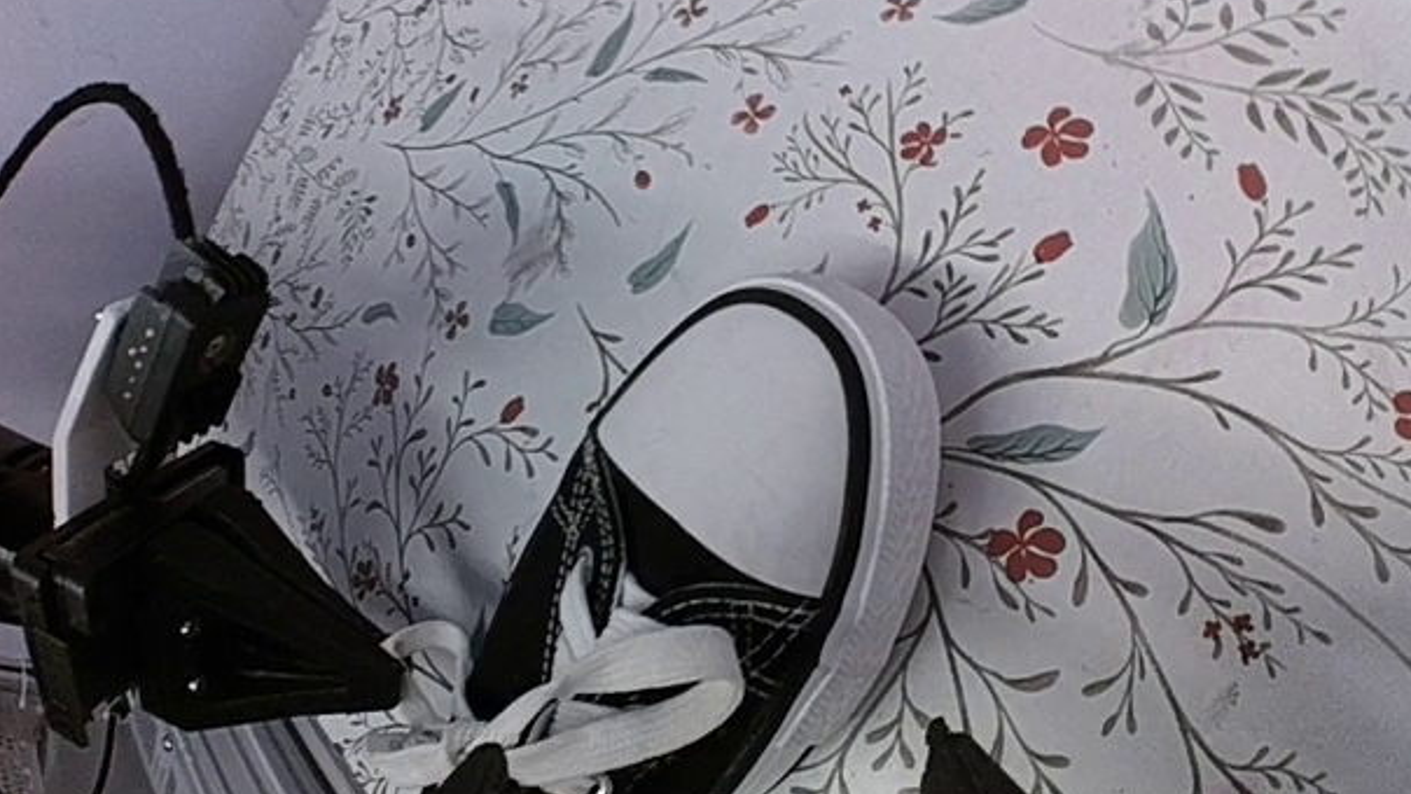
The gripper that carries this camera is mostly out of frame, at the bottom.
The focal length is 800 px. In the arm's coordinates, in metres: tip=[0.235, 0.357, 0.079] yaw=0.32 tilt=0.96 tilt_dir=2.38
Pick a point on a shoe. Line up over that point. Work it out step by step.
Shoe: at (704, 603)
Going straight down, the gripper lands at: (924, 724)
Error right in the image: about -0.025 m
Error up in the image: about 0.027 m
Image right, in the arm's axes = (cos(yaw), sin(yaw)) = (cos(0.32), sin(0.32)) = (0.949, 0.315)
Image up, in the arm's axes = (-sin(yaw), cos(yaw)) = (-0.315, 0.949)
Move = error right * image right + error up * image up = -0.025 * (0.949, 0.315) + 0.027 * (-0.315, 0.949) = (-0.032, 0.018) m
Target = tip + move = (0.235, 0.357) + (-0.032, 0.018) = (0.203, 0.375) m
Distance to move = sqrt((-0.032)^2 + 0.018^2) = 0.037 m
Lined up to begin with (within 0.02 m)? 0.037 >= 0.02, so no
